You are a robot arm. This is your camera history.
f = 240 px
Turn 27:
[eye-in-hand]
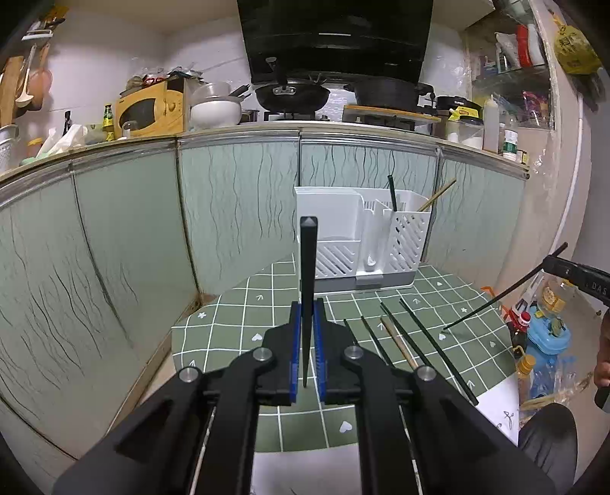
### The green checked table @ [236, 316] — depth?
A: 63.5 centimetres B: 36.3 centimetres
B

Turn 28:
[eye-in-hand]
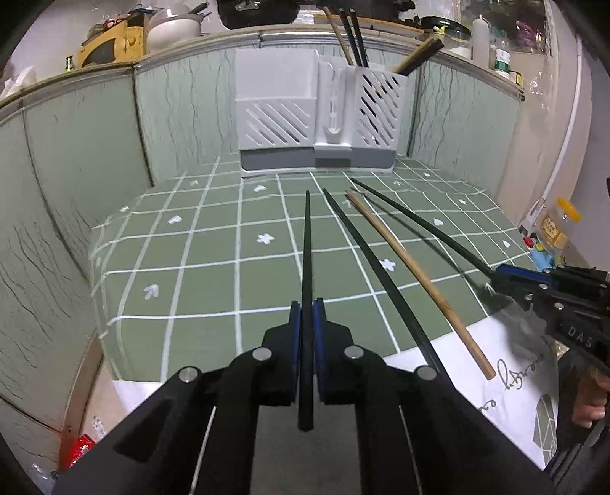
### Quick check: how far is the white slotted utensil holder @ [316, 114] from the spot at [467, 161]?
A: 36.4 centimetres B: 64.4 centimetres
B

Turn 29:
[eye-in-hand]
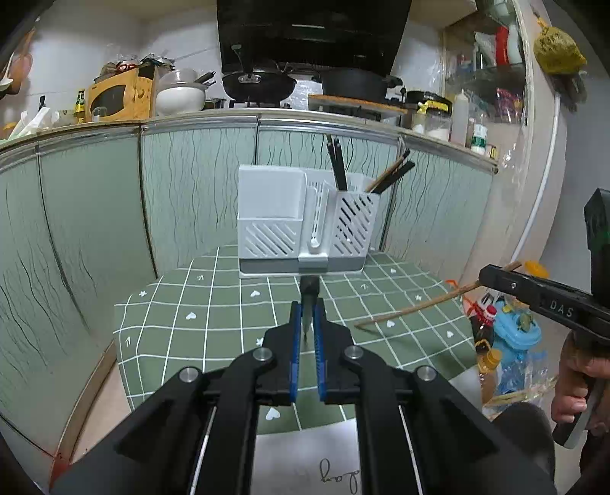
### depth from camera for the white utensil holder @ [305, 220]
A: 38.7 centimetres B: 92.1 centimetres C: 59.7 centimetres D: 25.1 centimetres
A

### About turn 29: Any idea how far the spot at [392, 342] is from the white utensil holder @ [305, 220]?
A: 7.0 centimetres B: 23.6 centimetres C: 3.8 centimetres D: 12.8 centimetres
B

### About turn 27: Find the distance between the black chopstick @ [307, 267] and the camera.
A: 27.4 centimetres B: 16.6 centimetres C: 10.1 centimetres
C

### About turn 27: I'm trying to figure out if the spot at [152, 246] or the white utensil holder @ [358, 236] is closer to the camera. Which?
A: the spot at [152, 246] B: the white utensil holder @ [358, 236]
B

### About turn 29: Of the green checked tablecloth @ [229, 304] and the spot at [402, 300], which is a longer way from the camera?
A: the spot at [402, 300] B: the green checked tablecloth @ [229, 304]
A

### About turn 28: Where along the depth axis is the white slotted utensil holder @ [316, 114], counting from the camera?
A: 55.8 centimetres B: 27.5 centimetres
B

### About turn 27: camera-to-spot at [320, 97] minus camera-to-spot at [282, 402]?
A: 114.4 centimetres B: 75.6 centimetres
B

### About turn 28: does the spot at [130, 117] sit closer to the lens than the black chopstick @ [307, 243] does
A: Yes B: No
B

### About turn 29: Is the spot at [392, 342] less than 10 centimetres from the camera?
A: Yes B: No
B

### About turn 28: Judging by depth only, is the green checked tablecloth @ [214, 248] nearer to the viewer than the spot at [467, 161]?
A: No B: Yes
B

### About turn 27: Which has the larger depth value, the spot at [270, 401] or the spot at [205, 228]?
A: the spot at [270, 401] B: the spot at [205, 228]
B

